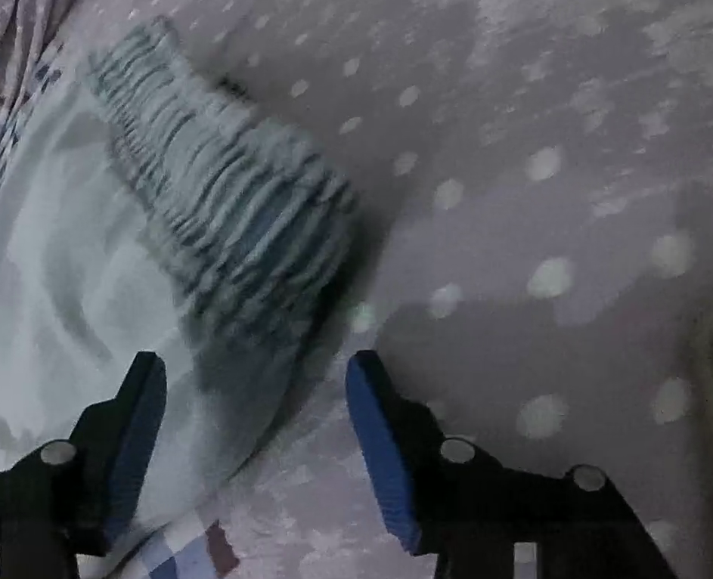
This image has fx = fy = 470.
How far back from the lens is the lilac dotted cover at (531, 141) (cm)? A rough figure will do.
Close to 12 cm.
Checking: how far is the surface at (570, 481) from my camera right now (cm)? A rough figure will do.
The camera is 8 cm from the surface at (570, 481).
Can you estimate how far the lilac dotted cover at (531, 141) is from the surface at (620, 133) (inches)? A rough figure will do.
I'd say 1 in.
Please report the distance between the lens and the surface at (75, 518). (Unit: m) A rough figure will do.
I'd say 0.06 m.
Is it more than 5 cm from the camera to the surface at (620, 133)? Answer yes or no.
yes
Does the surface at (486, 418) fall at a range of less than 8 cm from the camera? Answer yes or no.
no
